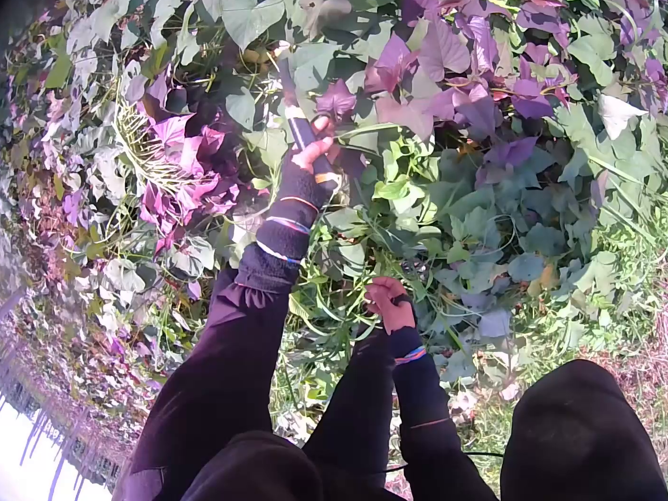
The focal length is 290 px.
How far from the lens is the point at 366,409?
20.71 inches

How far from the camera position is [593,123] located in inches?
14.87

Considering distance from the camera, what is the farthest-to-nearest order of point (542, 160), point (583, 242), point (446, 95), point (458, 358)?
point (458, 358) → point (583, 242) → point (542, 160) → point (446, 95)

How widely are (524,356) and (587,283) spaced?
341 mm

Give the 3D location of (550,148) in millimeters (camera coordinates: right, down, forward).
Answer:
(433, -222, 450)

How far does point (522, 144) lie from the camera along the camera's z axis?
38.5cm

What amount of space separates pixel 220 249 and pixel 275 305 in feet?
1.208

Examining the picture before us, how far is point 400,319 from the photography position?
1.365ft

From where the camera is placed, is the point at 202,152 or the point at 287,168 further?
the point at 202,152

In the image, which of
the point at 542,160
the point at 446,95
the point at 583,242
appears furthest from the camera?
the point at 583,242

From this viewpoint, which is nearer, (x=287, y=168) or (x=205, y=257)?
(x=287, y=168)

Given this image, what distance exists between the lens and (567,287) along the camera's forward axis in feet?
1.868

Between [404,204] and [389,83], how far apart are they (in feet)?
0.849

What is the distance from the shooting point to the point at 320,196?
0.410m

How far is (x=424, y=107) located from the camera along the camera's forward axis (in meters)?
0.371

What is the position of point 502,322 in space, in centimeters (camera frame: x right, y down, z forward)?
(42.2, 17.9, 63.2)

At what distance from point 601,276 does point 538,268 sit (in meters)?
0.255

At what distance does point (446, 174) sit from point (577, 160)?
0.290 m

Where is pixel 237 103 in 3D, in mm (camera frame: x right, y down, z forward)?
(-196, -286, 497)

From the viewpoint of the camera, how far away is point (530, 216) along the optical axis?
584mm

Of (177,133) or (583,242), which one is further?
(583,242)

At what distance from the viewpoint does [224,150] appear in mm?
554

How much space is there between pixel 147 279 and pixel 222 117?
47.8cm
